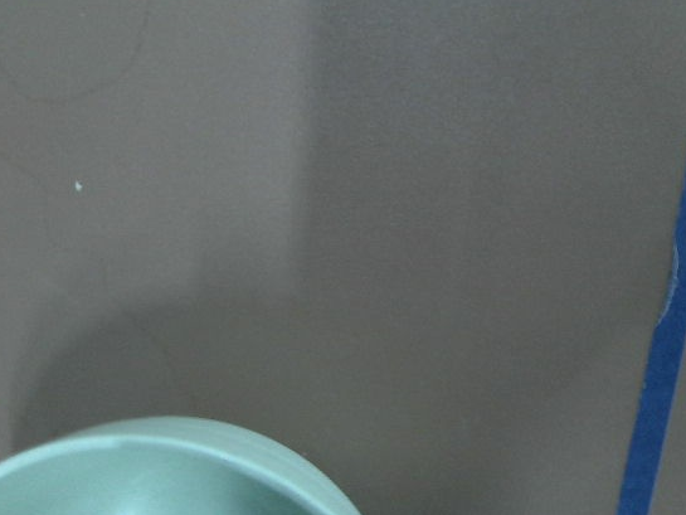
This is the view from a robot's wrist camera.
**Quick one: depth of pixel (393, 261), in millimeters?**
Approximately 181 millimeters.

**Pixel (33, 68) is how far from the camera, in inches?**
7 inches.

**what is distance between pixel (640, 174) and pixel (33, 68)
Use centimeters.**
19 centimeters or so.

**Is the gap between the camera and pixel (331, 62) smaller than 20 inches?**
yes

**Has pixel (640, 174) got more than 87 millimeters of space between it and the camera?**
yes

